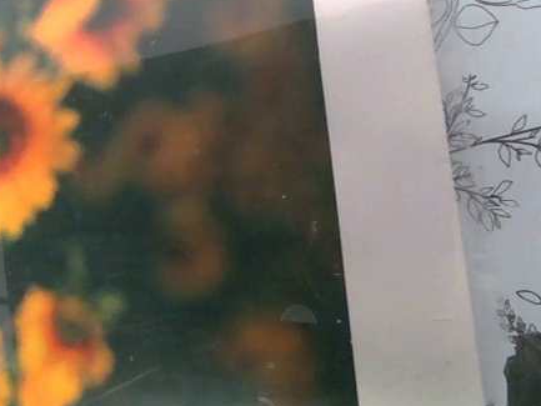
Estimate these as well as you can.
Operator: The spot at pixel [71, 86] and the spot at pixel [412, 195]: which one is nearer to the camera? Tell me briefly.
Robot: The spot at pixel [412, 195], it seems.
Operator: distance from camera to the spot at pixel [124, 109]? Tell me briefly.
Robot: Estimated at 0.141 m.
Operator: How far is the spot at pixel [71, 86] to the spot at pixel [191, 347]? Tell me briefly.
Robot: approx 0.079 m
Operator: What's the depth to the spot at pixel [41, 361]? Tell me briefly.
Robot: Depth: 0.140 m.
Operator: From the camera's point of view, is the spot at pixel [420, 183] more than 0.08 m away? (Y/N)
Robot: Y
